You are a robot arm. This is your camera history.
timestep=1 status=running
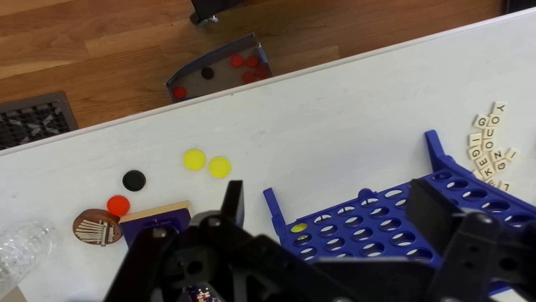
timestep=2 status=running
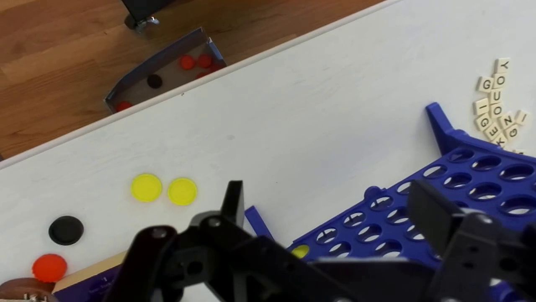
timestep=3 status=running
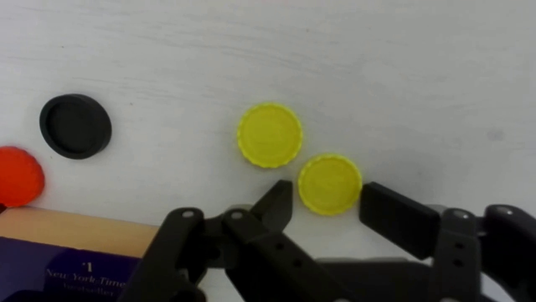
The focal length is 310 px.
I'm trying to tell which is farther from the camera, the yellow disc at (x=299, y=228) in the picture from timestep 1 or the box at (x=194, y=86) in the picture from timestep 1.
box
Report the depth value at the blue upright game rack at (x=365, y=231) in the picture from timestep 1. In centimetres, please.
36.5
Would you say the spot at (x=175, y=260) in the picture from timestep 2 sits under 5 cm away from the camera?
No
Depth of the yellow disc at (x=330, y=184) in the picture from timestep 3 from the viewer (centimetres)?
15.1
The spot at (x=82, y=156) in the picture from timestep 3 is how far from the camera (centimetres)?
15.1
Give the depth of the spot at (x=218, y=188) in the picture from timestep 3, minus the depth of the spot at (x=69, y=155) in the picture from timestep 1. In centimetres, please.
-28.6
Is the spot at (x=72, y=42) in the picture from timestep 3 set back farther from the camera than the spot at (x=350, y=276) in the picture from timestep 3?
Yes
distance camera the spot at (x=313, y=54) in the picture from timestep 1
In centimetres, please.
103.0
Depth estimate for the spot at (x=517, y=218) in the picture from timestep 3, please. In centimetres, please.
11.2
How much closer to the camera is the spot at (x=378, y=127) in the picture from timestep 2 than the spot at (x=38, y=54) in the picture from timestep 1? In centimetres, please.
63.6
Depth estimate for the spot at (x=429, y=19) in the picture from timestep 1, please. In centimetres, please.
102.2
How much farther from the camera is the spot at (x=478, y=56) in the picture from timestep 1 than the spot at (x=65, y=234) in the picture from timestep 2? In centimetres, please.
11.1
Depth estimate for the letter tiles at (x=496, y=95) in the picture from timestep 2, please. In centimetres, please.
40.2
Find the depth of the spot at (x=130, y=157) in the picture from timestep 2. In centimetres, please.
33.0
